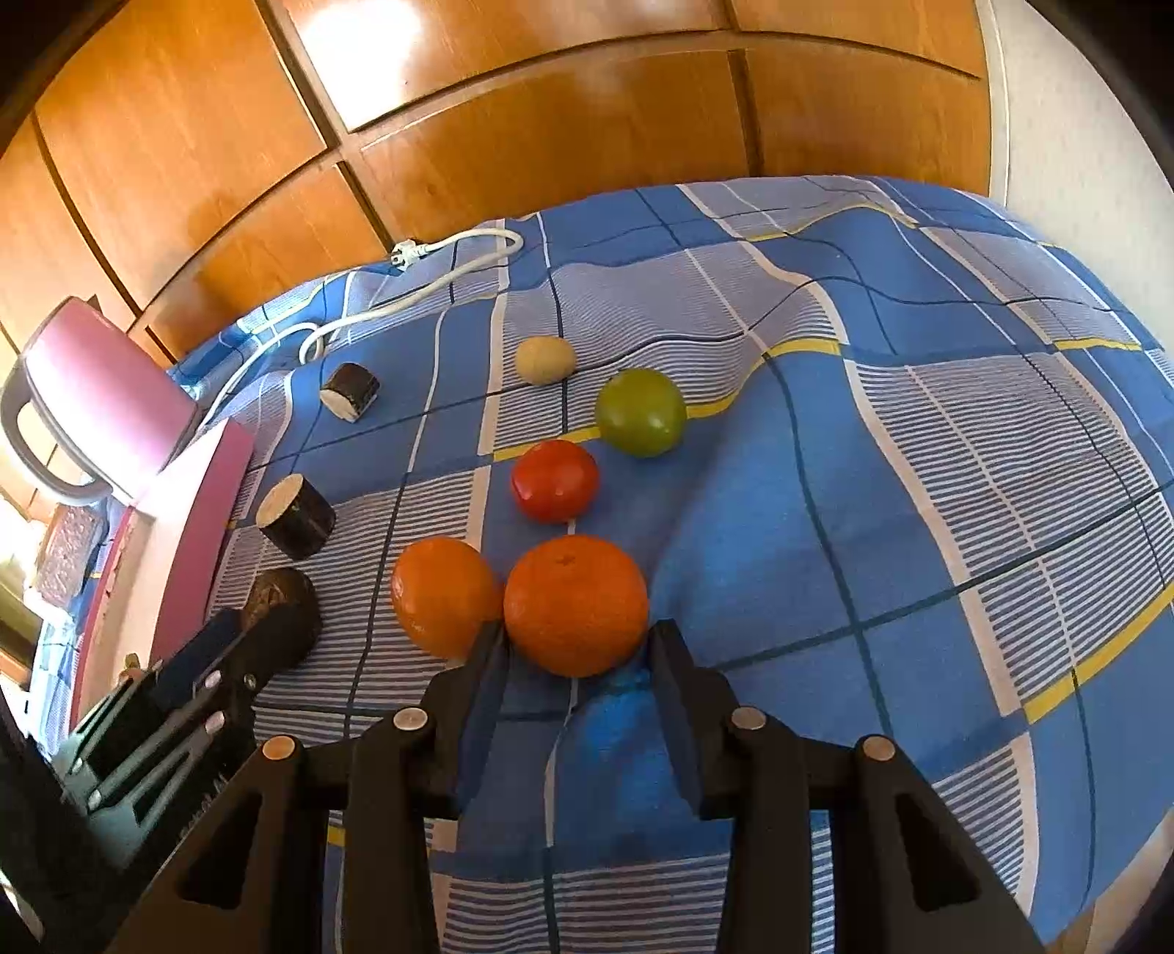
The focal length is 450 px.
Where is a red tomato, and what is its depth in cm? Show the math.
Pixel: (556, 475)
Edge pixels: (511, 481), (598, 481)
Apparent size = 598 - 511 = 87 px
Physical size ≈ 2.9 cm
Depth = focal length · physical size / apparent size = 450 · 2.9 / 87 = 15.0 cm
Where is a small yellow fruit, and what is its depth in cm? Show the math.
Pixel: (544, 359)
Edge pixels: (514, 360), (576, 360)
Apparent size = 576 - 514 = 62 px
Physical size ≈ 2.9 cm
Depth = focal length · physical size / apparent size = 450 · 2.9 / 62 = 21.0 cm
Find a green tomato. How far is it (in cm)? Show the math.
Pixel: (637, 405)
Edge pixels: (595, 412), (685, 412)
Apparent size = 685 - 595 = 90 px
Physical size ≈ 3.2 cm
Depth = focal length · physical size / apparent size = 450 · 3.2 / 90 = 16.0 cm
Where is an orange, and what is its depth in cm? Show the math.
Pixel: (577, 594)
Edge pixels: (504, 606), (648, 606)
Apparent size = 648 - 504 = 144 px
Physical size ≈ 3.7 cm
Depth = focal length · physical size / apparent size = 450 · 3.7 / 144 = 11.6 cm
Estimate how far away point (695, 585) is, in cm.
12.9
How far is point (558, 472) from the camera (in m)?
0.15
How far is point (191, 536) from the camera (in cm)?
18.4
